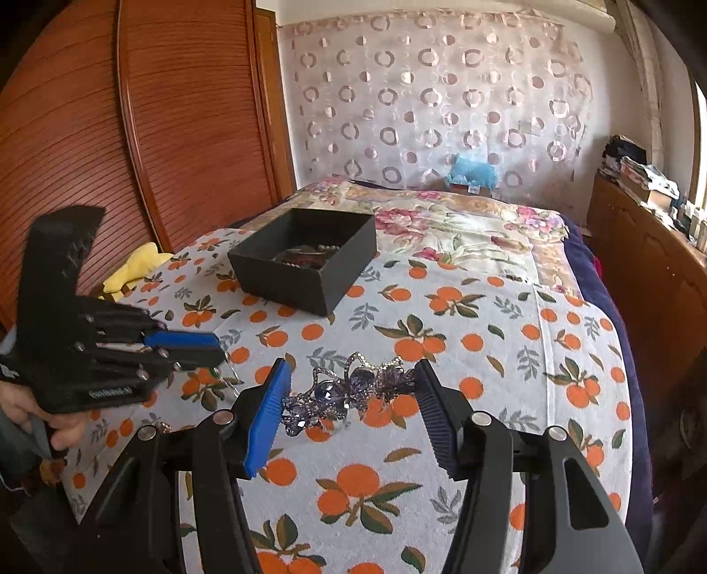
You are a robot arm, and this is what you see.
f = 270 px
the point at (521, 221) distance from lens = 103.6 centimeters.
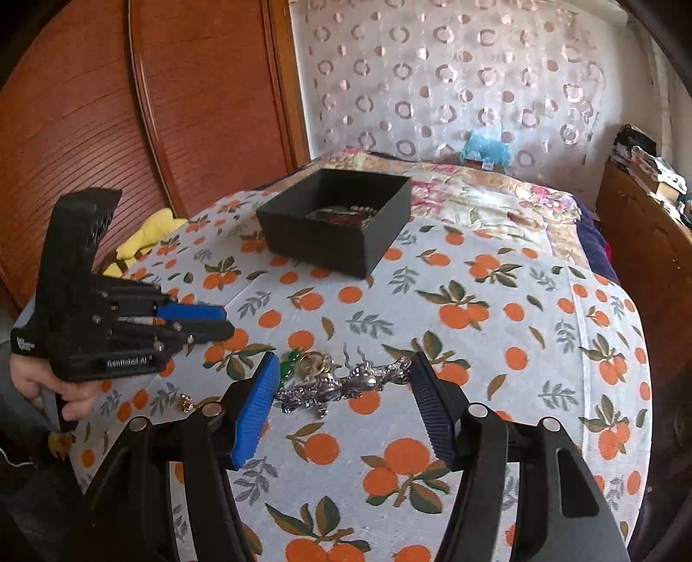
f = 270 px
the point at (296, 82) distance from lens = 168.9 centimeters.
